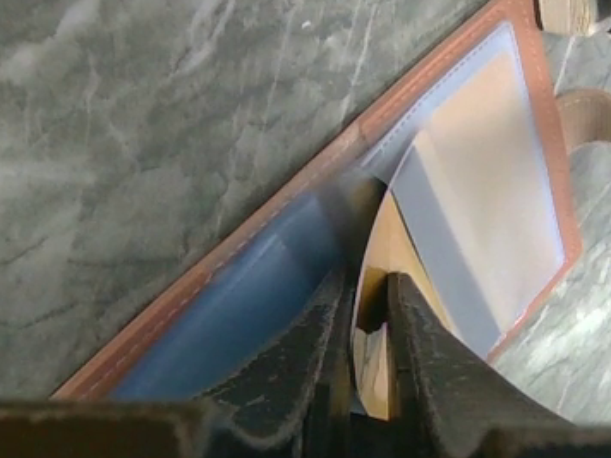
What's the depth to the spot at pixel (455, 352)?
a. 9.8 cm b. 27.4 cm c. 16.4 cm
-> a. 9.8 cm
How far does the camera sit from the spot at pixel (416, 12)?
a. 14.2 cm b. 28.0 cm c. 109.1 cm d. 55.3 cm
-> a. 14.2 cm
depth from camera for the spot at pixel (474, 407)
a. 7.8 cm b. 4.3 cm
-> a. 7.8 cm
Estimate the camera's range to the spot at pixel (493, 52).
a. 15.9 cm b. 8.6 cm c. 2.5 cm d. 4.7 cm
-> a. 15.9 cm
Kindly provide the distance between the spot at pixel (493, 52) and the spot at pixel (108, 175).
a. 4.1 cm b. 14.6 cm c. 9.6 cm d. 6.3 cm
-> c. 9.6 cm
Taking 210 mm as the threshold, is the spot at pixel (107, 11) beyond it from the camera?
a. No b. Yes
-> a. No
